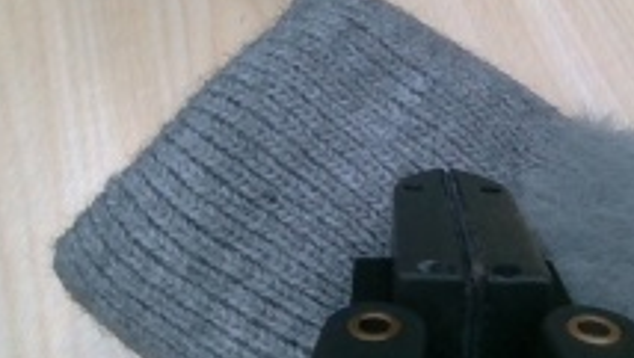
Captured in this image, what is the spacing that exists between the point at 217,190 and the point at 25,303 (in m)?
0.048

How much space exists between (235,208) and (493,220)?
62mm

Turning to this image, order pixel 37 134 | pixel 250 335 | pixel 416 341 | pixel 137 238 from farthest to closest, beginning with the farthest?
pixel 37 134 > pixel 137 238 > pixel 250 335 > pixel 416 341

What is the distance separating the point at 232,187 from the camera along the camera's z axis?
138 millimetres

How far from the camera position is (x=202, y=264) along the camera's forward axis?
0.424 feet

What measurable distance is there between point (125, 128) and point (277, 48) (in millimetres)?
41

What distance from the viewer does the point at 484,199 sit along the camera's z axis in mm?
101

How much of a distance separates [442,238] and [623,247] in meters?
0.044

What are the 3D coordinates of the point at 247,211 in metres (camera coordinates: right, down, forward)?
(-0.014, 0.007, 0.134)

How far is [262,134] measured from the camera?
141 millimetres

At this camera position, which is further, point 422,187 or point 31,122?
point 31,122

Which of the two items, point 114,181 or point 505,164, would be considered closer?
point 505,164

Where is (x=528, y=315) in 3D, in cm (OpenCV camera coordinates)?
(2.6, 1.7, 7.7)

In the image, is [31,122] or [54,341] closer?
[54,341]

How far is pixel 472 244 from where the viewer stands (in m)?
0.085

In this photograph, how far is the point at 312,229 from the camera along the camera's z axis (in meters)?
0.115

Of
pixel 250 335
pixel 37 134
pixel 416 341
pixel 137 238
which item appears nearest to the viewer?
pixel 416 341

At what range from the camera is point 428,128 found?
0.416ft

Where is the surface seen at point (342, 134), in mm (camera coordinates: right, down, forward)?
(5, -9, 128)

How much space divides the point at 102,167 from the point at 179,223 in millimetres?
29

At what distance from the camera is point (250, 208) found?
13.5cm

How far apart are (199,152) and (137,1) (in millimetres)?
56

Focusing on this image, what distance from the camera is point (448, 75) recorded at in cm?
14.3
